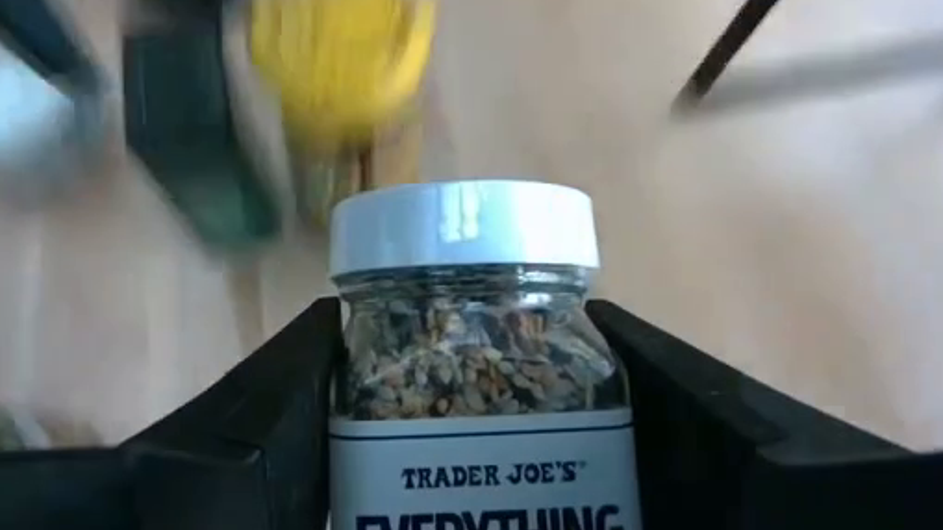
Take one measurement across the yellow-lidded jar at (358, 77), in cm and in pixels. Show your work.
True size ≈ 4.1 cm
Edge pixels: (282, 101), (429, 56)
Size in pixels = √((429 − 282)² + (101 − 56)²) = 154 px
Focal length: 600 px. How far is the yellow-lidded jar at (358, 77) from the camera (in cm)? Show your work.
Distance from the camera = focal length × true size ÷ size in pixels = 600 × 4.1 ÷ 154 = 16.0 cm
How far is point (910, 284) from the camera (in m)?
0.252
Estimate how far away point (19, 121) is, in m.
0.235
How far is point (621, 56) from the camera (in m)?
0.300
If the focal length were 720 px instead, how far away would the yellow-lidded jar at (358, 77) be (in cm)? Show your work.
Distance from the camera = focal length × true size ÷ size in pixels = 720 × 4.1 ÷ 154 = 19.2 cm
